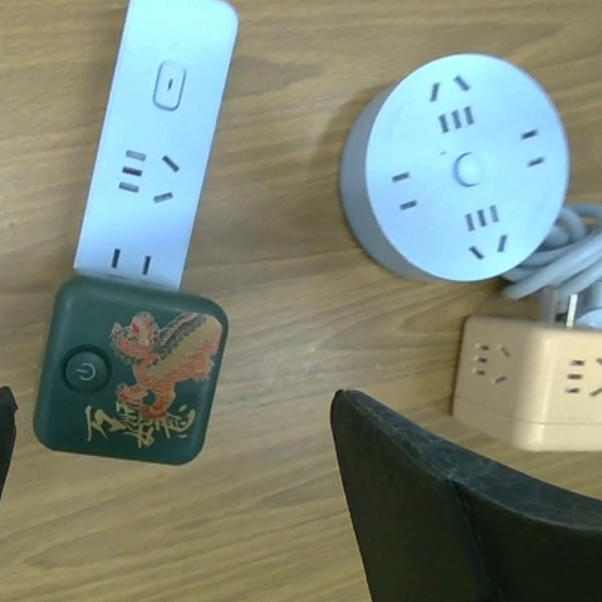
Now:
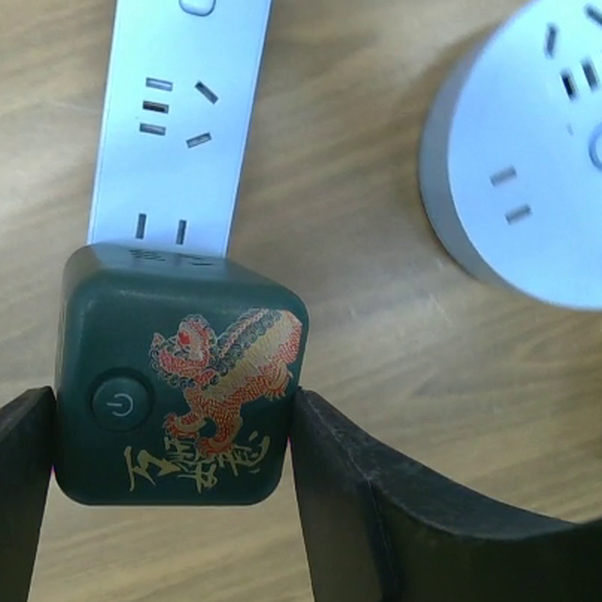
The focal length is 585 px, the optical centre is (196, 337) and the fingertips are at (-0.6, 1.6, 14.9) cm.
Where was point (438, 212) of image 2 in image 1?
[354, 206]
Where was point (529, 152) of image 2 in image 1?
[417, 165]
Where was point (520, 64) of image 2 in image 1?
[415, 106]
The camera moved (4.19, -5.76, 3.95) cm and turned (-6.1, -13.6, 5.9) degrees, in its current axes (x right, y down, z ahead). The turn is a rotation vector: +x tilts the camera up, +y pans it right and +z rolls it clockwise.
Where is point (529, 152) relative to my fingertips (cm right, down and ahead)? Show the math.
Match in image 1: (417, 165)
Lens distortion: small
With the camera's turn undone = (417, 165) rotated by (6.1, 13.6, -5.9) degrees = (582, 32)
Shift in y = 32 - 152 = -120 px
Pixels from centre = 32 - 337 = -305 px
Depth = (focal length × move down - pixels from centre × move ahead) / shift = (585 × (-5.76) - (-305) × 3.95) / (-120) = (-3369.6 - (-1204.75)) / (-120) = -2164.85 / (-120) = 18.0 cm
Right of the camera ≈ 10.4 cm
Down from the camera ≈ -5.8 cm
From the fingertips = (right, down, depth) - fingertips = (10.4, -5.8, 18.0) - (-0.6, 1.6, 14.9) = (11.0, -7.4, 3.1) cm
Between the fingers? no
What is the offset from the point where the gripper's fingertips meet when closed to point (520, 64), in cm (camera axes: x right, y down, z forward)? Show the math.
Match in image 1: (415, 106)
Lens distortion: small
With the camera's turn undone = (415, 106) rotated by (6.1, 13.6, -5.9) degrees = (576, -40)
Shift in y = -40 - 64 = -104 px
Pixels from centre = -40 - 337 = -377 px
Depth = (focal length × move down - pixels from centre × move ahead) / shift = (585 × (-5.76) - (-377) × 3.95) / (-104) = (-3369.6 - (-1489.15)) / (-104) = -1880.45 / (-104) = 18.1 cm
Right of the camera ≈ 10.2 cm
Down from the camera ≈ -8.6 cm
From the fingertips = (right, down, depth) - fingertips = (10.2, -8.6, 18.1) - (-0.6, 1.6, 14.9) = (10.8, -10.2, 3.2) cm
Between the fingers? no
